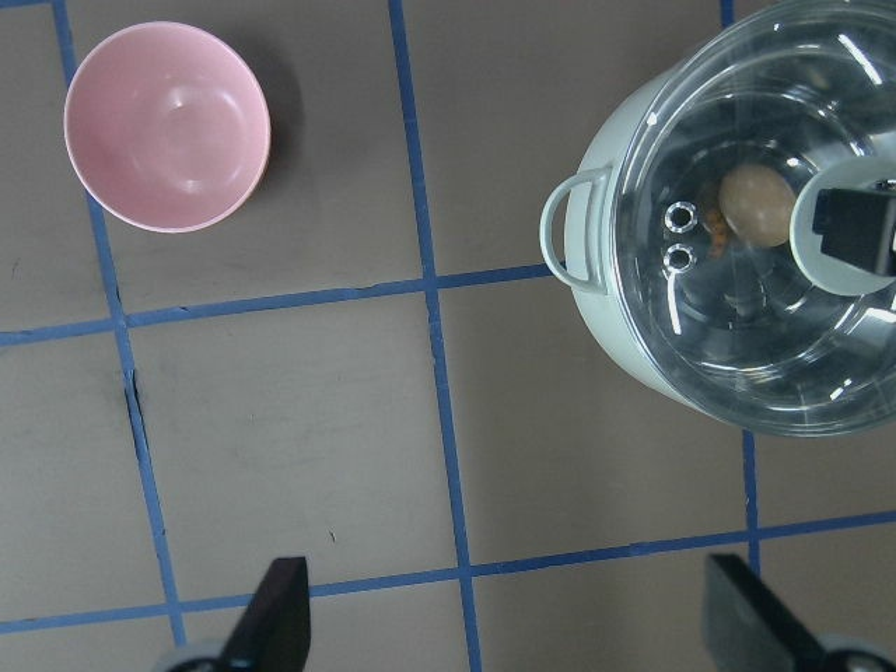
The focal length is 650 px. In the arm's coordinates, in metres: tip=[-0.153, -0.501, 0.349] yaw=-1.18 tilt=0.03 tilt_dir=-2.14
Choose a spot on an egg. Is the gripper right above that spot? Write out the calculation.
Egg: pixel (758, 199)
Spot straight below the gripper: (460, 353)
Offset right in the picture ≈ 0.192 m
Offset up in the picture ≈ 0.111 m
Picture right, in the arm's axes = (cos(yaw), sin(yaw)) = (cos(-1.18), sin(-1.18)) = (0.381, -0.925)
Picture up, in the arm's axes = (-sin(yaw), cos(yaw)) = (0.925, 0.381)
Move = offset right × picture right + offset up × picture up = 0.192 × (0.381, -0.925) + 0.111 × (0.925, 0.381) = (0.176, -0.135) m
Goal = tip + move = (-0.153, -0.501) + (0.176, -0.135) = (0.023, -0.636) m
Length of the move = √(0.176² + (-0.135)²) = 0.222 m
Lined up (within 0.02 m)? 0.222 ≥ 0.02, so no
